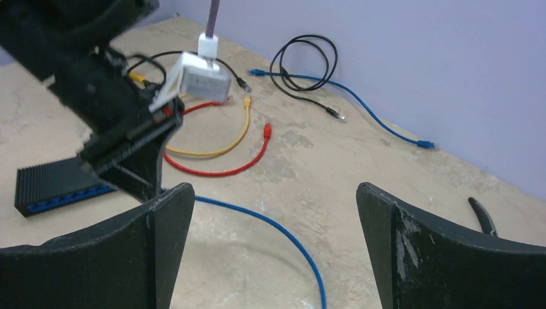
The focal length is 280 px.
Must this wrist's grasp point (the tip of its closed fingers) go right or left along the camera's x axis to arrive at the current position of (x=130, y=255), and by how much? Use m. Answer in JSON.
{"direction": "left", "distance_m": 0.043}

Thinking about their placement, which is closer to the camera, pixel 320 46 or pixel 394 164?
pixel 394 164

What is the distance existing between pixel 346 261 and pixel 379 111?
1.163ft

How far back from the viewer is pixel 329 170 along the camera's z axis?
1.584ft

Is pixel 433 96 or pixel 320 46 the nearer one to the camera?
pixel 433 96

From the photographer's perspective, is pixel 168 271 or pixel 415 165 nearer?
pixel 168 271

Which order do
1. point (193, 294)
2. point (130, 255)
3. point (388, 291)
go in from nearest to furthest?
point (130, 255) → point (388, 291) → point (193, 294)

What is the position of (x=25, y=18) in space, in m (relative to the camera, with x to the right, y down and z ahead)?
(-0.183, -0.101, 0.200)

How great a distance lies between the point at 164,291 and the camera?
0.11 m

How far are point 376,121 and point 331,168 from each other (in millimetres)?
184

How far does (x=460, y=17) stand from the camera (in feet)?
1.44

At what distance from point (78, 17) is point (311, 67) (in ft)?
1.68

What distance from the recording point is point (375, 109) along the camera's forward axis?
608 millimetres

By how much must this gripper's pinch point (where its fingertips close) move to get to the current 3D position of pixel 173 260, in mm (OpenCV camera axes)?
(-43, 18, -29)

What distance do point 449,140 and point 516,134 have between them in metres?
0.10

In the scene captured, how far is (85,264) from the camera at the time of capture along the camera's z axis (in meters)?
0.07

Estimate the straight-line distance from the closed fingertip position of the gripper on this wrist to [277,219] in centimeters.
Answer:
26.5

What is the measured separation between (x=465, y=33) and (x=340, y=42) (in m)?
0.22

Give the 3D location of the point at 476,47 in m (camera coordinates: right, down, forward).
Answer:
(0.319, -0.178, 0.444)

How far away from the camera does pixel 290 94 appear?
0.62 m

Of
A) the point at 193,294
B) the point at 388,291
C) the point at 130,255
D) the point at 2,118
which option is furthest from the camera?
the point at 2,118

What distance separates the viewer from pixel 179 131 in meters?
0.51

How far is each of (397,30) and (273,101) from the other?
26.9cm

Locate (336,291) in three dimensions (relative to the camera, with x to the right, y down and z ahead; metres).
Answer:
(0.072, 0.166, 0.347)

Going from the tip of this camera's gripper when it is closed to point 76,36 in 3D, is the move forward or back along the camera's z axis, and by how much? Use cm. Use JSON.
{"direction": "forward", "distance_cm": 6.2}

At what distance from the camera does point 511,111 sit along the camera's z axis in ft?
1.50

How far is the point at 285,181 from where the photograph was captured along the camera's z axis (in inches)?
17.88
